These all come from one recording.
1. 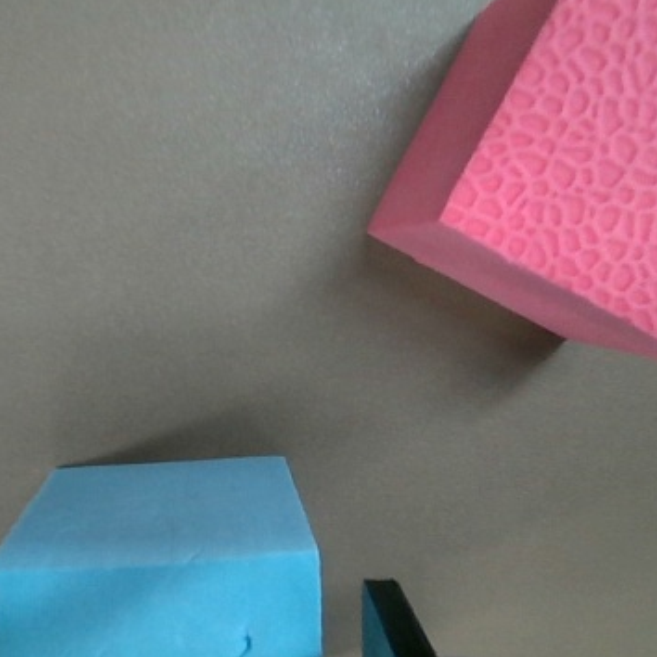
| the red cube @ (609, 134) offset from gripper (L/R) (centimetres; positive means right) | 7.4 |
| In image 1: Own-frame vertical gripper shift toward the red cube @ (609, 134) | up |
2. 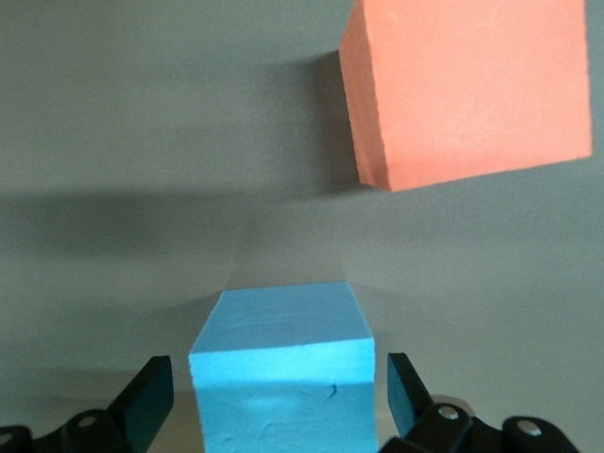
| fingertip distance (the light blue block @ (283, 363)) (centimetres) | 4.6 |
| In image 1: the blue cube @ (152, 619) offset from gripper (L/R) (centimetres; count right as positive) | -0.2 |
